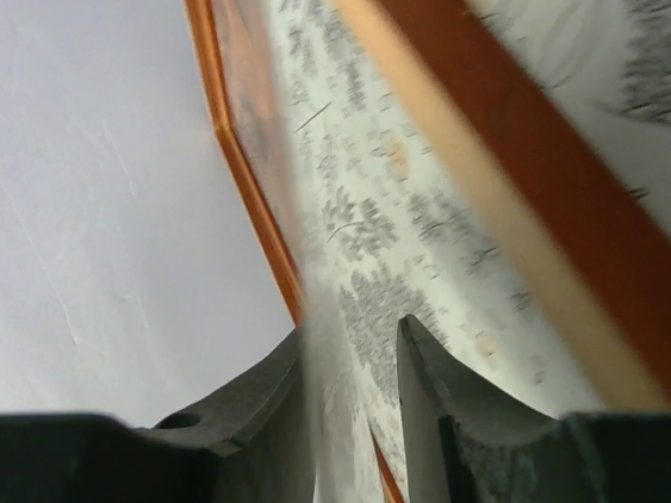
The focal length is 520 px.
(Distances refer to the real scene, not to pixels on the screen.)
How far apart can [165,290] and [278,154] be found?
25.4 cm

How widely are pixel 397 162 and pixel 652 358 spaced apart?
11.4 centimetres

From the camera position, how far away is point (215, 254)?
1.791 ft

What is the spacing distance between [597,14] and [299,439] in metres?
0.09

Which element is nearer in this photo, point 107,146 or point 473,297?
point 473,297

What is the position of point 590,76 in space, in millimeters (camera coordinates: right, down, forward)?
(43, -29, 84)

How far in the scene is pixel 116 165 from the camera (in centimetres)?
50.9

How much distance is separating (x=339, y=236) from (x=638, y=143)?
20.0 cm

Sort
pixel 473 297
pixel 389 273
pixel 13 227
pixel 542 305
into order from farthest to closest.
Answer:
pixel 13 227, pixel 389 273, pixel 473 297, pixel 542 305

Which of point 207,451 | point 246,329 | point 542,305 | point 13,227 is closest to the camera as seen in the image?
point 207,451

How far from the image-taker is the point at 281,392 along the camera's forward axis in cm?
8.7

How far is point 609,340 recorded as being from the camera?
0.07m

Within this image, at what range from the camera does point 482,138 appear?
3.47 inches

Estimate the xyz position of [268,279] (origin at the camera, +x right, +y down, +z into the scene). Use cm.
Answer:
(-7.2, 3.1, 56.4)

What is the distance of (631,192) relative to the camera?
0.270 feet

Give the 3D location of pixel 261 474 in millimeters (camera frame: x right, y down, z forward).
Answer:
(-9, 27, 63)

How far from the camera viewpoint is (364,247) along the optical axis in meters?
0.24

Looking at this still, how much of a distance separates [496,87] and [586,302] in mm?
43

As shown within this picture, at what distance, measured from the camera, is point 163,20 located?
50.3 cm

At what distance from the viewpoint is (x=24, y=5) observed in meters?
0.47

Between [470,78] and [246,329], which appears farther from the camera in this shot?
[246,329]

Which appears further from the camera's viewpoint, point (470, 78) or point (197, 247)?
point (197, 247)

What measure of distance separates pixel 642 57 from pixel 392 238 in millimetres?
129
